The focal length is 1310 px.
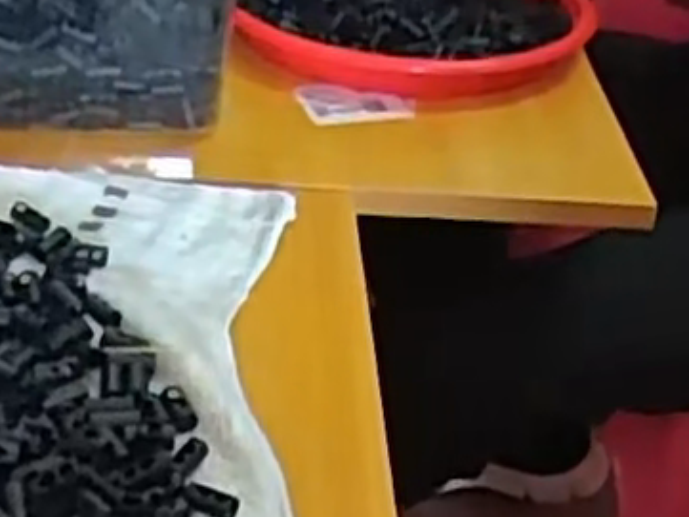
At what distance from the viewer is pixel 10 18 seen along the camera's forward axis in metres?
0.63

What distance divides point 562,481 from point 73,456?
78.8 centimetres

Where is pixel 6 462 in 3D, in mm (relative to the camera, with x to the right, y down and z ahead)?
(-106, 64, 416)

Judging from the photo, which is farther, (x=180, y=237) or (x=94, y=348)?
(x=180, y=237)

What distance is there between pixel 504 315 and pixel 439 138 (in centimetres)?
12.3

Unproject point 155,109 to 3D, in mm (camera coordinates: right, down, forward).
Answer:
(-96, -76, 664)

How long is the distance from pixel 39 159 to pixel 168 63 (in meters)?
0.08

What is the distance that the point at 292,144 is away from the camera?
762mm

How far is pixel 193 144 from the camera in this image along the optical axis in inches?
26.68

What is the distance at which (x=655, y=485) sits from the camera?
80.6cm

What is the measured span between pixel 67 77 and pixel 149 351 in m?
0.20

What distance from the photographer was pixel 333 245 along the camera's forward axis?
0.68m

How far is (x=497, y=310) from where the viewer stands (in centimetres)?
81.3

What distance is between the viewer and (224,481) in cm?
46.1

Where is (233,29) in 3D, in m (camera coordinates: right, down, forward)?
(-0.063, -0.131, 0.743)

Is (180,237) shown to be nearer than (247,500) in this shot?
No

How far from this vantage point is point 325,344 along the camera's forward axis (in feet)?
2.35

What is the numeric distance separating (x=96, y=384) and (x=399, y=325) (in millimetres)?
325

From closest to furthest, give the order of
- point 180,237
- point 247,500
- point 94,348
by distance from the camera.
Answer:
1. point 247,500
2. point 94,348
3. point 180,237

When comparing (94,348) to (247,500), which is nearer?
(247,500)

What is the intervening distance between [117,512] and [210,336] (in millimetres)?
109

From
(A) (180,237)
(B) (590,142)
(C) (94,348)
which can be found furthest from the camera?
(B) (590,142)

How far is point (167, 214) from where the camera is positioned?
23.95 inches
